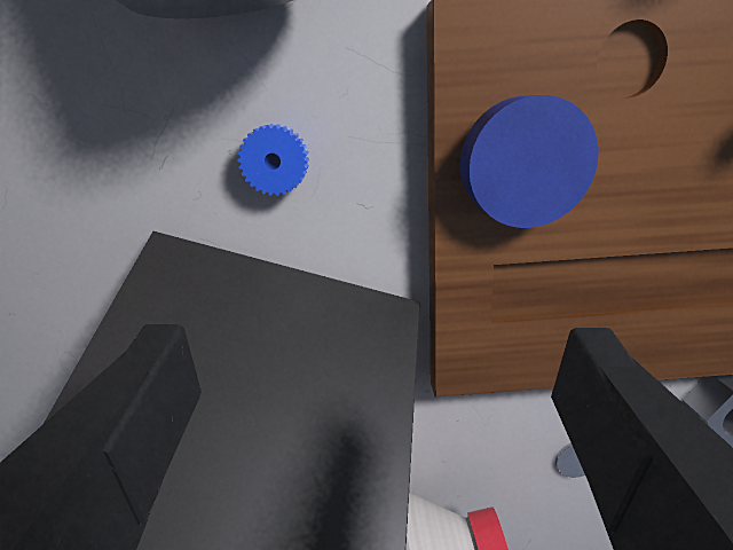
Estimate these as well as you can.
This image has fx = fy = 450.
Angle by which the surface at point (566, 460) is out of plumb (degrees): 89
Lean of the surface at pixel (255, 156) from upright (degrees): 90
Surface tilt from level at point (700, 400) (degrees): 90
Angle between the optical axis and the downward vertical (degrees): 21
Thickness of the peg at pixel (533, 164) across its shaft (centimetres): 5
